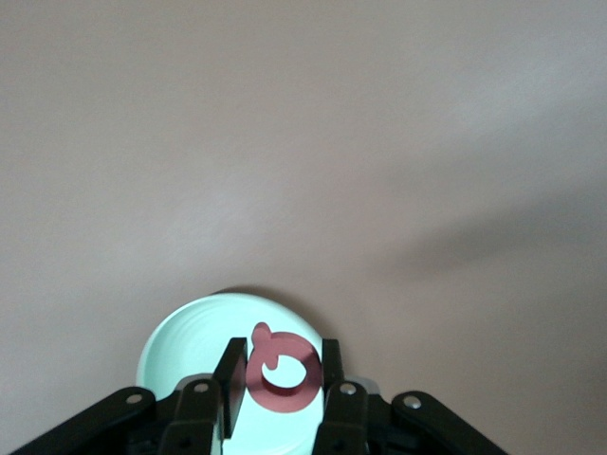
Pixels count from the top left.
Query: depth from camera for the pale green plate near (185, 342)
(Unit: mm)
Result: 372 mm.
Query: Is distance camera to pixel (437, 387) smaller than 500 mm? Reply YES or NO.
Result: YES.
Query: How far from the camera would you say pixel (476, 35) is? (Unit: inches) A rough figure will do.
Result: 12 in.
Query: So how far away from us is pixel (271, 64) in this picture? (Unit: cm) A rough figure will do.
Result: 34 cm.
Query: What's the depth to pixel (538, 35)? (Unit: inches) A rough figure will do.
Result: 12 in.
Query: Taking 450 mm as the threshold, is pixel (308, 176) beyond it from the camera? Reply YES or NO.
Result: NO.
